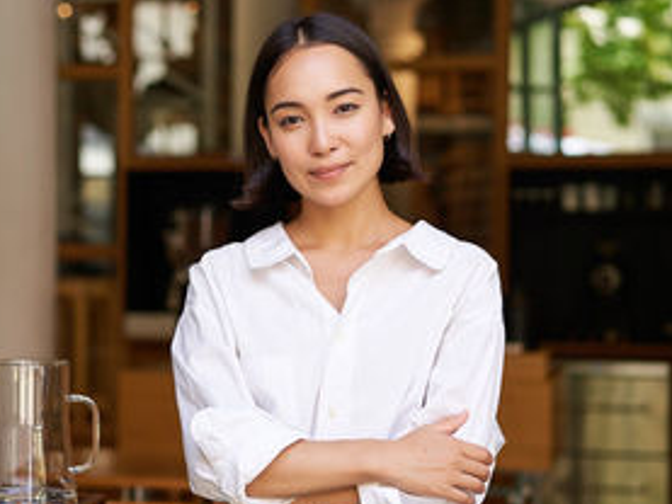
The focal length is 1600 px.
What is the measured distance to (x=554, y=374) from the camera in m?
7.16

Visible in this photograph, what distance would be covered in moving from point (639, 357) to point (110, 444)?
8.97 ft

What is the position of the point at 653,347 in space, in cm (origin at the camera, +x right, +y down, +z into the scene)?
(160, 48, 823)

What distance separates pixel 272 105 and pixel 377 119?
0.15 metres

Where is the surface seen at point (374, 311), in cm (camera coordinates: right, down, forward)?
(5, 8, 224)

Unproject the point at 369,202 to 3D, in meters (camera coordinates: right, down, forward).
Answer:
(0.05, -0.07, 2.32)

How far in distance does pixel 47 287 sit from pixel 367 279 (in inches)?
195

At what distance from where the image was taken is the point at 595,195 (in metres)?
8.42

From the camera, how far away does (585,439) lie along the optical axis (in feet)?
26.8

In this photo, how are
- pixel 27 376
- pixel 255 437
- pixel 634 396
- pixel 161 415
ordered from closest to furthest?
pixel 255 437 < pixel 27 376 < pixel 161 415 < pixel 634 396

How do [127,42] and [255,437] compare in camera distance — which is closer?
[255,437]

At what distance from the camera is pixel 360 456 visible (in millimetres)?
2102

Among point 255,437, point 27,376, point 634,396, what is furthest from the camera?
point 634,396

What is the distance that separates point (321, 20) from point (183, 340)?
494 millimetres

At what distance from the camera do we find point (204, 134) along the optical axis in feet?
27.7

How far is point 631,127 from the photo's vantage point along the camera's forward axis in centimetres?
850

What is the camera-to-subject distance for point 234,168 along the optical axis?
326 inches

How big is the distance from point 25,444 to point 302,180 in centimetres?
76

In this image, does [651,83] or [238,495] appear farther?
[651,83]

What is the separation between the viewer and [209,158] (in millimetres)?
8385

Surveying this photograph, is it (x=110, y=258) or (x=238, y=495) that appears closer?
(x=238, y=495)

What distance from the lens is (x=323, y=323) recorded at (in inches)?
88.2

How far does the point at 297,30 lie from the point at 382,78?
141mm
